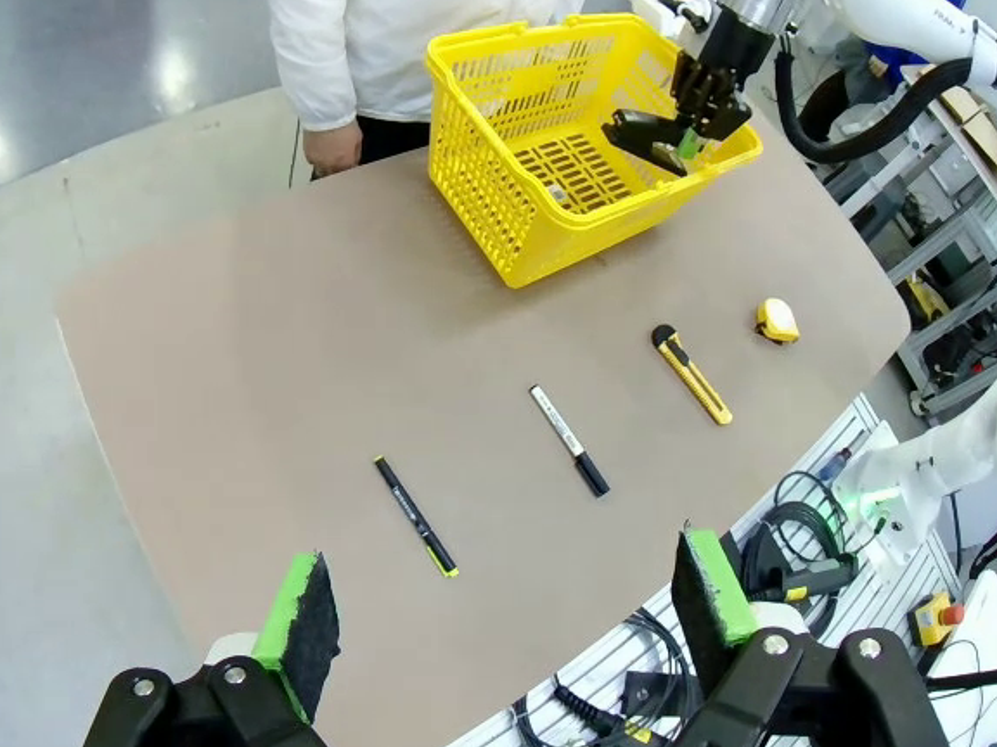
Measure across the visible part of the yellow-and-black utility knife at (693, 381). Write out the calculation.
Physical size: about 14.4 cm
Endpoints: (657, 327), (724, 425)
Size in the image = sqrt((724 - 657)^2 + (425 - 327)^2) = 119 px
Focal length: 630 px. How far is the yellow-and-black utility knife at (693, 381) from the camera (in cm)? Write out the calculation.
Depth = focal length * physical size / size in the image = 630 * 14.4 / 119 = 76.2 cm
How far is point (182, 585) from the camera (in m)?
0.504
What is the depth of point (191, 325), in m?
0.601
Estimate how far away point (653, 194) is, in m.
0.578
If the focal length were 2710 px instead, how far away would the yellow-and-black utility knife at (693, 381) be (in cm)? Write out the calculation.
Depth = focal length * physical size / size in the image = 2710 * 14.4 / 119 = 327.9 cm
